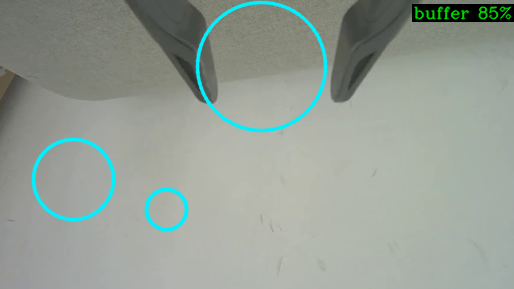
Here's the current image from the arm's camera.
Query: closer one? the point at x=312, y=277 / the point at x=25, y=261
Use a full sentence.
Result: Of the two, the point at x=312, y=277 and the point at x=25, y=261, the one nearest the camera is the point at x=312, y=277.
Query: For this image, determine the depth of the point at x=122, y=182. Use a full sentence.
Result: From where the picture was taken, the point at x=122, y=182 is about 62.8 centimetres away.
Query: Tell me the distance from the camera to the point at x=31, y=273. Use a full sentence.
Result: Measured from the camera, the point at x=31, y=273 is 60.4 centimetres away.
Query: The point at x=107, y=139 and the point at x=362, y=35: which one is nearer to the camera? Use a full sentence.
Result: From the camera's viewpoint, the closer of the point at x=107, y=139 and the point at x=362, y=35 is the point at x=362, y=35.
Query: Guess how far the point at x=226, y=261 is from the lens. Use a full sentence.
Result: In camera coordinates, the point at x=226, y=261 has a depth of 48.6 centimetres.
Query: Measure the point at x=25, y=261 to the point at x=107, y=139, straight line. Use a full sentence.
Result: From the point at x=25, y=261 to the point at x=107, y=139 it is 30.6 centimetres.
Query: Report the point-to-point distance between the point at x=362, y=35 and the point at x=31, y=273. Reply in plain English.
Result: Straight-line distance, the point at x=362, y=35 to the point at x=31, y=273: 77.9 centimetres.
